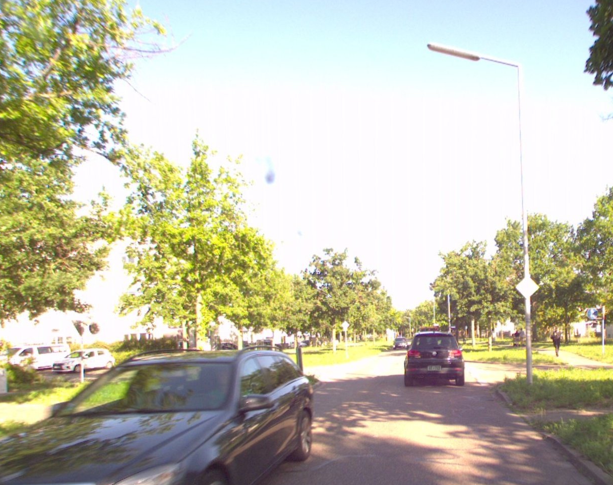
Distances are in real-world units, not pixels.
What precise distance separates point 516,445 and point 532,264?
4533 centimetres

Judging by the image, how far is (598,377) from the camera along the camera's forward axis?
11.7 metres

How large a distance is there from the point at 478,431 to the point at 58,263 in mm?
18561

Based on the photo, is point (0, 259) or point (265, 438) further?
point (0, 259)

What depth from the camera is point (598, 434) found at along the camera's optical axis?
5090 mm

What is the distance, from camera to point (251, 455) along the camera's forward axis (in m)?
4.25

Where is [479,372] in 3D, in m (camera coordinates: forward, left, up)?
(18.15, -6.85, -5.01)

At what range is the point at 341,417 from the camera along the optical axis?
29.9ft

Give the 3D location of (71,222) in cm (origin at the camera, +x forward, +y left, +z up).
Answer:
(2152, 837, 50)

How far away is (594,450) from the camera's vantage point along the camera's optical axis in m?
4.68

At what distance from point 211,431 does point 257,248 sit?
46.1 feet

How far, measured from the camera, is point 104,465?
3.79 metres

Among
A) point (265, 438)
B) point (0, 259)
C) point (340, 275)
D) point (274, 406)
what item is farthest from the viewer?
point (340, 275)

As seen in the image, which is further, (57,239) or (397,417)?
(57,239)

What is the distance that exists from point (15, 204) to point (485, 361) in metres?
22.0

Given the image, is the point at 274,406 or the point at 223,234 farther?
the point at 223,234

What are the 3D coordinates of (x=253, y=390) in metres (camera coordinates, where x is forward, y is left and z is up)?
(5.90, 0.60, -1.73)

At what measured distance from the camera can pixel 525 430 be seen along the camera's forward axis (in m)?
6.73

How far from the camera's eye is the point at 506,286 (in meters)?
35.2

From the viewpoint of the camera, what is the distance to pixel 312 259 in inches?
1692

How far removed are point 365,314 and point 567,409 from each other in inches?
1759

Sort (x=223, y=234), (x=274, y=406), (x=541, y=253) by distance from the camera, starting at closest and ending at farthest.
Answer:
(x=274, y=406), (x=223, y=234), (x=541, y=253)

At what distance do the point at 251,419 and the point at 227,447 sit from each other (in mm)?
563
